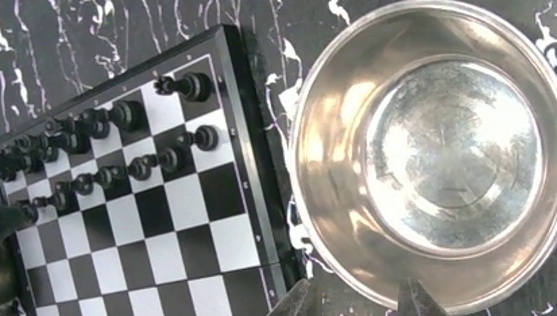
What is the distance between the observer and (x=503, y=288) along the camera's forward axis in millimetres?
231

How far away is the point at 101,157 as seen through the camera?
1.408ft

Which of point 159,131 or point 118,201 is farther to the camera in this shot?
point 118,201

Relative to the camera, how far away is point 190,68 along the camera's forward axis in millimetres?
368

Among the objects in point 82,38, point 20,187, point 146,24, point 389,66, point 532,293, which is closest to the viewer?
point 532,293

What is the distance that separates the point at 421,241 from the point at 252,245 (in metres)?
0.11

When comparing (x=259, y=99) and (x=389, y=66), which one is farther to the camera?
(x=259, y=99)

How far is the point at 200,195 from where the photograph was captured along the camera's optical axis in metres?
0.37

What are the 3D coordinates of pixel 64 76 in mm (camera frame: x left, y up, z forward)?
(160, 60, 478)

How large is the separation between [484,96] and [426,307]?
18.1 cm

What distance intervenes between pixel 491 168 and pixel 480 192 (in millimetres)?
13

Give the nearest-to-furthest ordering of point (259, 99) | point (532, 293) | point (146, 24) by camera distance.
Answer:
1. point (532, 293)
2. point (259, 99)
3. point (146, 24)

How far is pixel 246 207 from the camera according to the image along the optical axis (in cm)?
34.9

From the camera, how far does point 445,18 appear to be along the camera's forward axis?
24.6cm

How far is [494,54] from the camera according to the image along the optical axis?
9.94 inches

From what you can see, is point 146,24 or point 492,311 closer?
point 492,311

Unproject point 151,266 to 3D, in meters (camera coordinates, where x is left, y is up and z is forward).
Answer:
(0.084, -0.074, 0.406)

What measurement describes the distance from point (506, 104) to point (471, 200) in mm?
49

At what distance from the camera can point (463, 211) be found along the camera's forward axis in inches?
10.92

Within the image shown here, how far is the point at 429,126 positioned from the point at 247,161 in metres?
0.11

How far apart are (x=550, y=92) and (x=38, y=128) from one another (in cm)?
38.7

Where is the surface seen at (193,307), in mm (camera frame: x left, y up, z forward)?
(54, -97, 383)

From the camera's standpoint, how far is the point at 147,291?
1.350 feet
